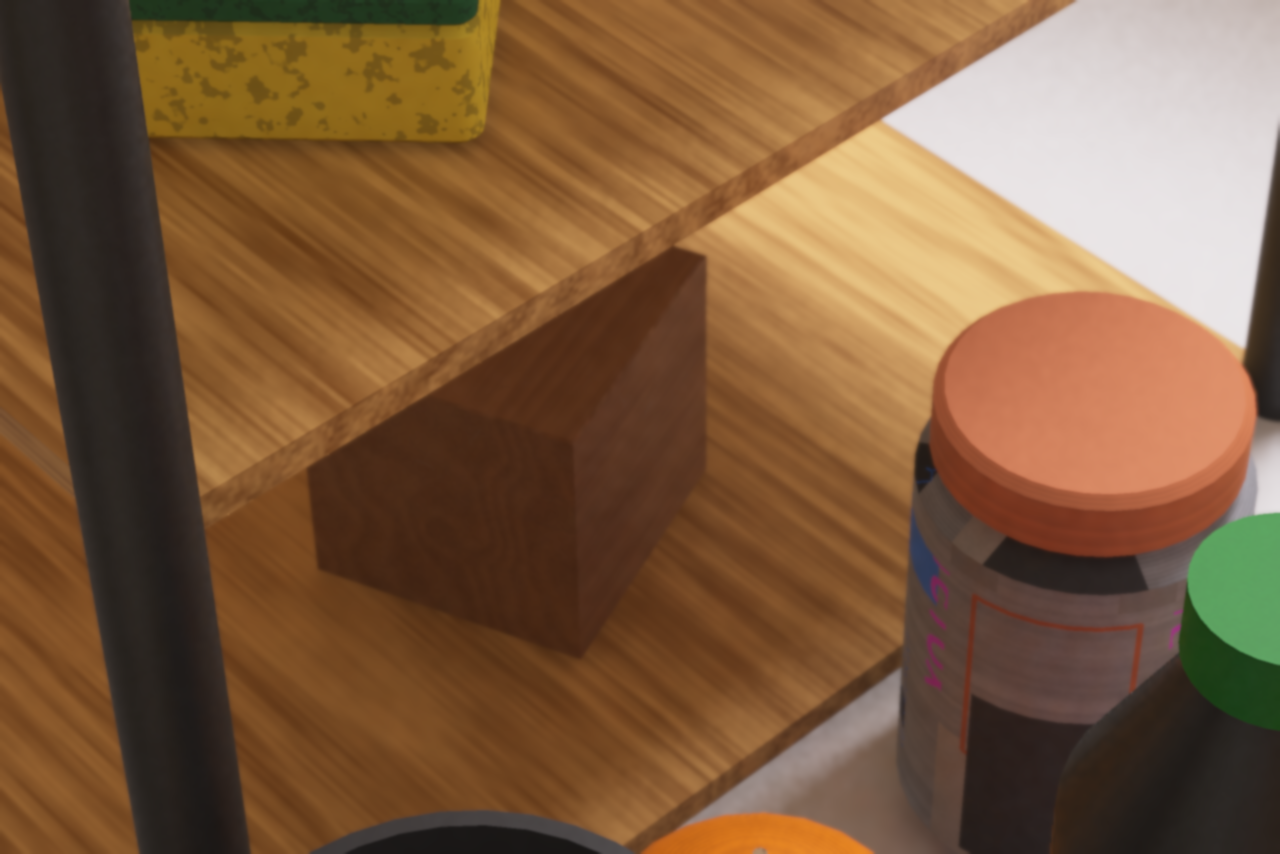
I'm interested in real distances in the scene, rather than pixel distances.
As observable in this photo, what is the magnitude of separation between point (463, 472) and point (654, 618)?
5.6 centimetres

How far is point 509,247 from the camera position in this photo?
0.53 metres

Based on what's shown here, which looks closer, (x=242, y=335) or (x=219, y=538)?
(x=242, y=335)

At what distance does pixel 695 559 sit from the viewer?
68.8 centimetres

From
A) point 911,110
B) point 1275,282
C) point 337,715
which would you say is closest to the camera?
point 337,715

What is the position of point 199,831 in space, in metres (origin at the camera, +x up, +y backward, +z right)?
(-0.063, -0.521, -0.069)

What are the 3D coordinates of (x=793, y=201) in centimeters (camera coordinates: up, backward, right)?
(5.2, -77.1, 3.6)

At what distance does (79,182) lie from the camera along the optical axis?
16.96 inches

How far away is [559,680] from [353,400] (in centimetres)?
16.8

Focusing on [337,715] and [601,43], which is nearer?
[601,43]

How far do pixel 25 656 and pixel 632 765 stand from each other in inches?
4.95

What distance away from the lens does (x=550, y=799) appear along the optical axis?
25.24 inches

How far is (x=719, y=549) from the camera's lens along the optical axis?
0.69 meters

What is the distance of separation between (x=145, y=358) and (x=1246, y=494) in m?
0.22

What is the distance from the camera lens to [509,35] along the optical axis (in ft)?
1.88

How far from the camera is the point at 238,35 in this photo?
53.6 cm

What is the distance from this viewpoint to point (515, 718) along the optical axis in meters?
0.66
